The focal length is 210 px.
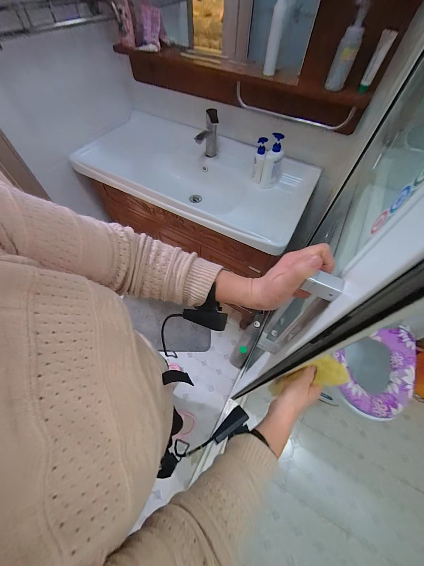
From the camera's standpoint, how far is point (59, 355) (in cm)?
18.2

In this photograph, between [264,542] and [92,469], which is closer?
[92,469]

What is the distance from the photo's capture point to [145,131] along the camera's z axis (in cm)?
110.7

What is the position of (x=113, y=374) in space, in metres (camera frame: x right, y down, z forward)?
(-0.102, 0.095, 0.220)

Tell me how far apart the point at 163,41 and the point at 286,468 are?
1960mm

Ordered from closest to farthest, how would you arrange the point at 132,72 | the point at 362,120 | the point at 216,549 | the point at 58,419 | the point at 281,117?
the point at 58,419 < the point at 216,549 < the point at 362,120 < the point at 281,117 < the point at 132,72

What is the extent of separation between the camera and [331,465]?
3.476 feet

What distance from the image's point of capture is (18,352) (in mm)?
158

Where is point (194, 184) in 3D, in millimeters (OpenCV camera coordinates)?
(-88, -494, 1069)

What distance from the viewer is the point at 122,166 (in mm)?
1098

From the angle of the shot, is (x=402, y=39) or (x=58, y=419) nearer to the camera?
(x=58, y=419)

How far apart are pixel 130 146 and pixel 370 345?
1602 millimetres

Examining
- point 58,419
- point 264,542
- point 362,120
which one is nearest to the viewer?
point 58,419

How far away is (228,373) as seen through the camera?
1.249m

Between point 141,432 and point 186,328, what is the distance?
1.164 m

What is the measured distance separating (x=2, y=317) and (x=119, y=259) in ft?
0.496

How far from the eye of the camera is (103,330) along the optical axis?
0.228 metres

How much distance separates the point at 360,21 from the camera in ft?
1.795

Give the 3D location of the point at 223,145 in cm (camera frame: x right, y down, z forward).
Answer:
(5.4, -63.3, 98.5)

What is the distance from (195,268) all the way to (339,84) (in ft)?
2.578

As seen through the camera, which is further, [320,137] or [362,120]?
[320,137]

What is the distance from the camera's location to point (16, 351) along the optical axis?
0.157m

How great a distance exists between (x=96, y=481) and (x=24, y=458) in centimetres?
5.8
